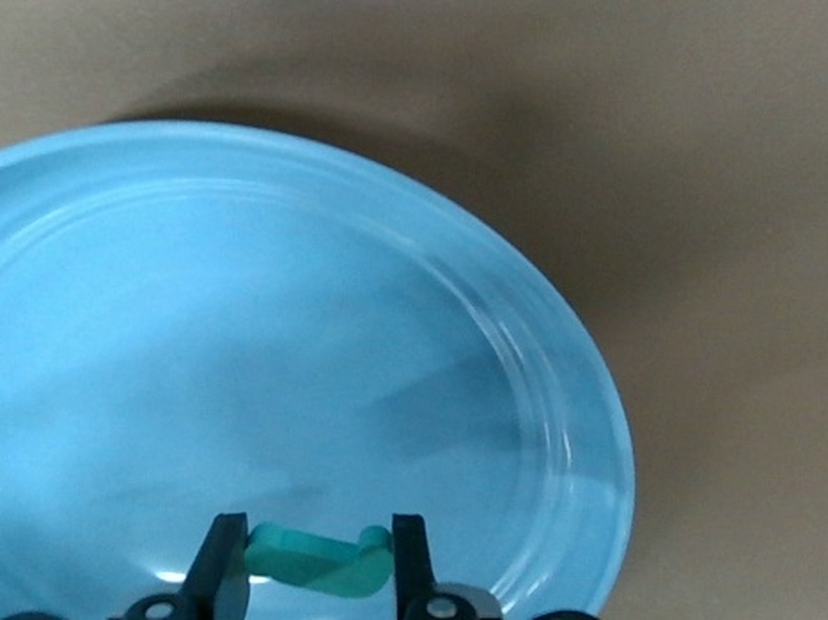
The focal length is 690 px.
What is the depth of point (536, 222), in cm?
15.9
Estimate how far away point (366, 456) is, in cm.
18.1
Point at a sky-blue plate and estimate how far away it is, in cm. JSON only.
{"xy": [140, 372], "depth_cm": 17.2}
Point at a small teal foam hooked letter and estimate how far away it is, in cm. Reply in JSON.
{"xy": [320, 560], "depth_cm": 14.9}
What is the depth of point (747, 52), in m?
0.142
